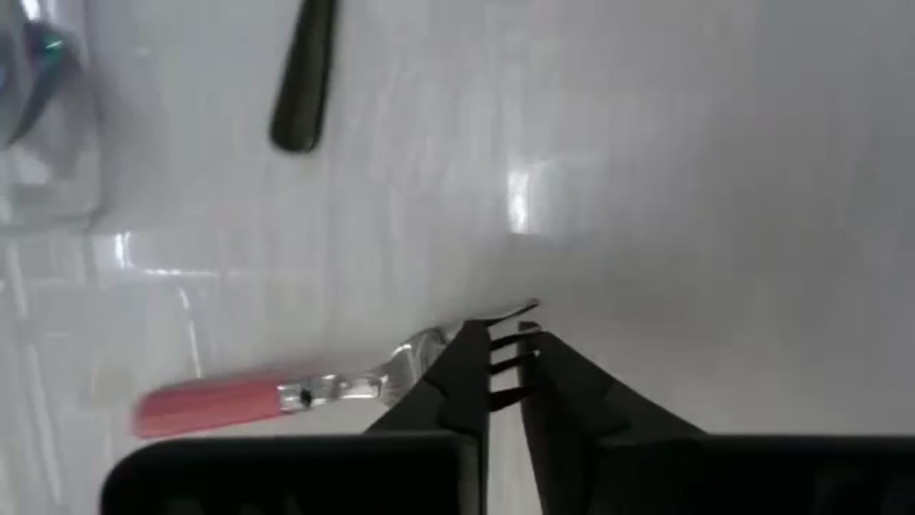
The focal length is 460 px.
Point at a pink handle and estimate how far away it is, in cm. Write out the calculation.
Position in the image: (202, 405)
Opposite edges: (202, 380), (210, 428)
Size in pixels = √((210 - 202)² + (428 - 380)²) = 49 px
Physical size ≈ 2.0 cm
Depth = focal length · physical size / size in pixels = 460 · 2.0 / 49 = 18.8 cm
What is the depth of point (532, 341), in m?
0.091
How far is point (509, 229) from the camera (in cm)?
14.5
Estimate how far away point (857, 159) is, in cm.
11.1
